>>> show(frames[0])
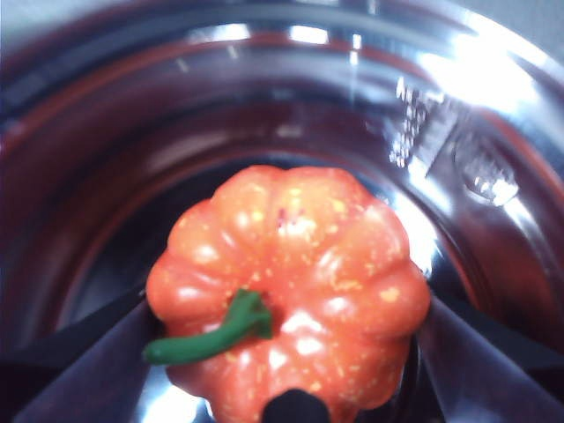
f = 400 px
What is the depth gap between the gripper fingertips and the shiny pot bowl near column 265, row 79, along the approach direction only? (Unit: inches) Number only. 2.0
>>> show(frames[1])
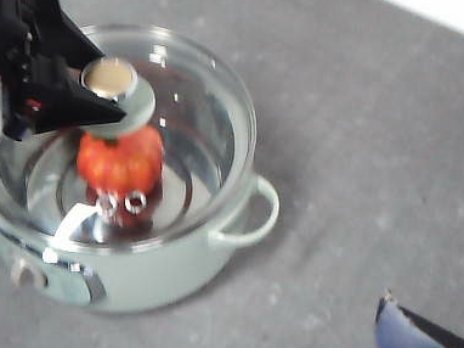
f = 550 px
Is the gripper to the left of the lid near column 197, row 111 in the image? yes
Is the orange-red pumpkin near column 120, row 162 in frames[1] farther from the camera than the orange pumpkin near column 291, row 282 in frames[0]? yes
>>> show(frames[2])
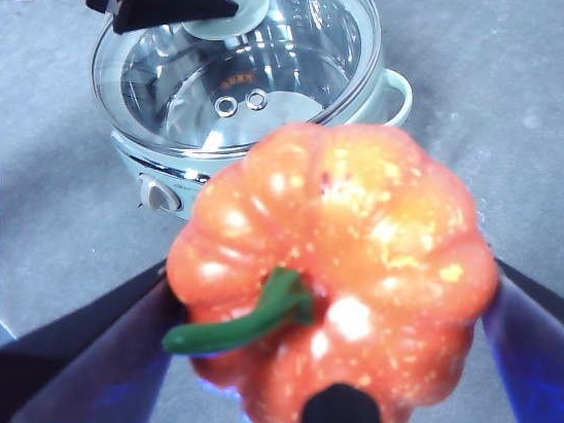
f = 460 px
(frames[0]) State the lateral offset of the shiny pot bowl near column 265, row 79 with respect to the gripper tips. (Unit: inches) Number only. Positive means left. 0.4
